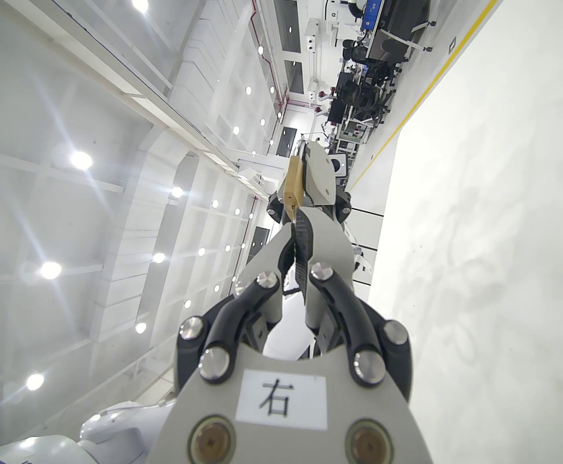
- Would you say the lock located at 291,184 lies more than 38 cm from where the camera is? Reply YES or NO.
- NO.
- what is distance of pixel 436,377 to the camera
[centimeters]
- Pixel 436,377 sits about 25.2 cm away.
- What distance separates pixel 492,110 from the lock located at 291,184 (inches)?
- It's about 11.5 in.
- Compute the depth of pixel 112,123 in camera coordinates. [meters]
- About 2.722 m.
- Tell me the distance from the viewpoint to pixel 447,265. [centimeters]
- 28.4 cm or so.
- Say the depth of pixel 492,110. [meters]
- The depth is 0.249 m.
